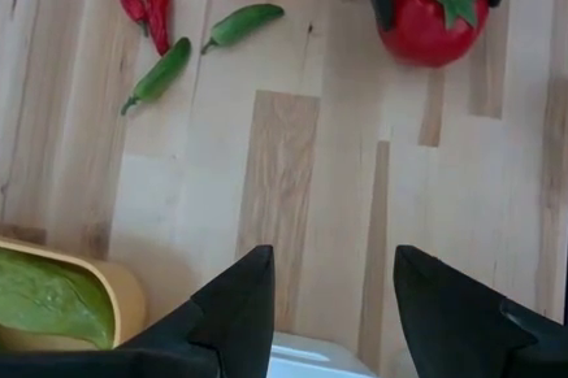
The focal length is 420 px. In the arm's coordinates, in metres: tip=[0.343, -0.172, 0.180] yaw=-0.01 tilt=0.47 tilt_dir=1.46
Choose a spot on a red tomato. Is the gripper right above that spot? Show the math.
Red tomato: at (426, 44)
Spot straight below the gripper: (298, 253)
Offset right in the picture ~ 0.075 m
Offset up in the picture ~ 0.128 m
Picture right, in the arm's axes = (cos(yaw), sin(yaw)) = (cos(-0.01), sin(-0.01)) = (1.000, -0.010)
Picture up, in the arm's axes = (-sin(yaw), cos(yaw)) = (0.010, 1.000)
Move = offset right * picture right + offset up * picture up = 0.075 * (1.000, -0.010) + 0.128 * (0.010, 1.000) = (0.076, 0.127) m
Target = tip + move = (0.343, -0.172) + (0.076, 0.127) = (0.419, -0.045) m
Length of the move = sqrt(0.076**2 + 0.127**2) = 0.148 m
Lined up (within 0.02 m)? 0.148 >= 0.02, so no
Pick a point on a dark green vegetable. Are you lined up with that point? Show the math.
Dark green vegetable: at (254, 16)
Spot straight below the gripper: (298, 253)
Offset right in the picture ~ -0.033 m
Offset up in the picture ~ 0.165 m
Picture right, in the arm's axes = (cos(yaw), sin(yaw)) = (cos(-0.01), sin(-0.01)) = (1.000, -0.010)
Picture up, in the arm's axes = (-sin(yaw), cos(yaw)) = (0.010, 1.000)
Move = offset right * picture right + offset up * picture up = -0.033 * (1.000, -0.010) + 0.165 * (0.010, 1.000) = (-0.031, 0.165) m
Target = tip + move = (0.343, -0.172) + (-0.031, 0.165) = (0.312, -0.007) m
Length of the move = sqrt((-0.031)**2 + 0.165**2) = 0.168 m
Lined up (within 0.02 m)? 0.168 >= 0.02, so no
